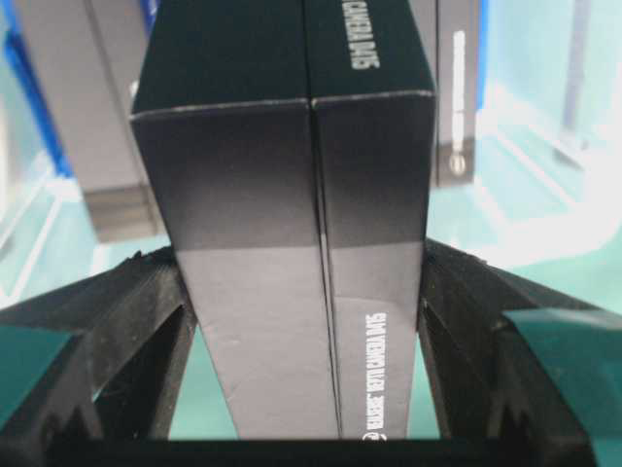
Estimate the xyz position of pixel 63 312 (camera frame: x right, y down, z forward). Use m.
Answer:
(-0.042, 0.015, 0.110)

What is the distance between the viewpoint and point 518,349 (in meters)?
0.094

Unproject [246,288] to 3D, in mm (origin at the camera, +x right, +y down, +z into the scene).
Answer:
(-13, 13, 141)

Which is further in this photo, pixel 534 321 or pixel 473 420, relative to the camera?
pixel 473 420

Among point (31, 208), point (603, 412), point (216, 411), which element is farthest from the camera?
point (216, 411)

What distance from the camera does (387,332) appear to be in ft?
0.501

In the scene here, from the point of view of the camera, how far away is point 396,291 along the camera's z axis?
143 millimetres

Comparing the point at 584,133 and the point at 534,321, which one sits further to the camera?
the point at 584,133

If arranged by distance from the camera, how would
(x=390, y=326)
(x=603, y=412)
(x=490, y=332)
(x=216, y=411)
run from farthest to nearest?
(x=216, y=411) > (x=390, y=326) > (x=490, y=332) > (x=603, y=412)

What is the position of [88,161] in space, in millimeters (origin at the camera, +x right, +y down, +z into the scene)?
(-104, -33, 303)

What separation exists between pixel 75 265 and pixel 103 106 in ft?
0.305

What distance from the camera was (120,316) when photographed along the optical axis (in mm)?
119

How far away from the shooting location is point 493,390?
0.348 ft

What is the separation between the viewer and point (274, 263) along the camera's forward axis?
13.6 cm

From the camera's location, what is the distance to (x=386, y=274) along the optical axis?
139mm

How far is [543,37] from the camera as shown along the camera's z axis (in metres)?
0.336

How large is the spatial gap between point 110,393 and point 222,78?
0.069 m

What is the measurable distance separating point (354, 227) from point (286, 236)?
1.4 centimetres

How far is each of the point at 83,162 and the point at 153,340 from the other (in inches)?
7.37

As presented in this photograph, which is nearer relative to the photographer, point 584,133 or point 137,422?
point 137,422

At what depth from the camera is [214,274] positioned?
13.8 centimetres

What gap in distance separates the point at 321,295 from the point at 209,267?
27 mm

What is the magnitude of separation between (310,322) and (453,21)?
0.195m
